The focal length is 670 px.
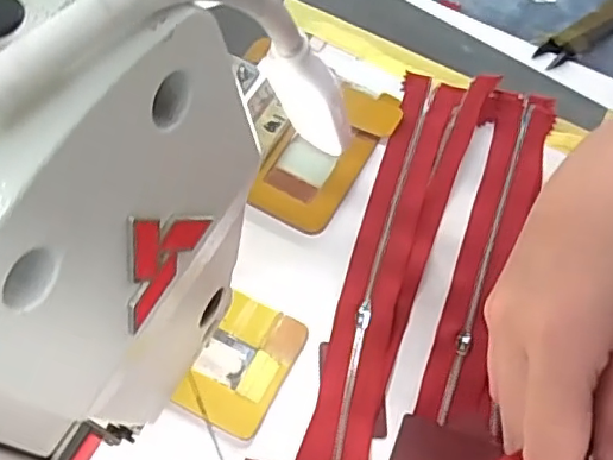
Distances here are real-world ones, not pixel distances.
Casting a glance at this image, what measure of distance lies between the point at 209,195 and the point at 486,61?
333mm

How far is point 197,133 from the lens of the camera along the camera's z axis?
0.549ft

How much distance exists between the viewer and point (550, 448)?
215 mm

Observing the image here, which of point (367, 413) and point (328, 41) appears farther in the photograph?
point (328, 41)

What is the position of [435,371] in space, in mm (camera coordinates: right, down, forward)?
(71, 78, 368)

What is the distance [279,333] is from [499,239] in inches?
5.70

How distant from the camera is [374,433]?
355mm

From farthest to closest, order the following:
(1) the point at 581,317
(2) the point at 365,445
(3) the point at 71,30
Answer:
(2) the point at 365,445
(1) the point at 581,317
(3) the point at 71,30

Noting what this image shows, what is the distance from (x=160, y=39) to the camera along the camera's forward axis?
5.46 inches

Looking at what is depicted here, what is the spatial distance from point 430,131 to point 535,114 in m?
0.069

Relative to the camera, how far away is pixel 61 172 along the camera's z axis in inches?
5.01

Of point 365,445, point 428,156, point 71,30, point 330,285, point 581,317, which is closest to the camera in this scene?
point 71,30

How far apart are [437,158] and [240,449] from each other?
21.4 centimetres

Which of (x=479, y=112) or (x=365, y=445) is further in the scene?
(x=479, y=112)

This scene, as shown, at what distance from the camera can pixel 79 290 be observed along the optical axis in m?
0.151

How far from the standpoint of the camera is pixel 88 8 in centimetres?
12.4

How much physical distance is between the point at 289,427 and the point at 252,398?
2.5cm

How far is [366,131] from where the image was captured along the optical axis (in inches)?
16.69

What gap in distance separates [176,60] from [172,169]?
0.029 metres

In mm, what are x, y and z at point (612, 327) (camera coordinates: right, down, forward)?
(98, 31, 218)

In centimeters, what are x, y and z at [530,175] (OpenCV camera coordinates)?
(14.1, -3.4, 42.7)

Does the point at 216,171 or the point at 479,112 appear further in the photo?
the point at 479,112

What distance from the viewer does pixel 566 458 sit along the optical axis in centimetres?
21.4
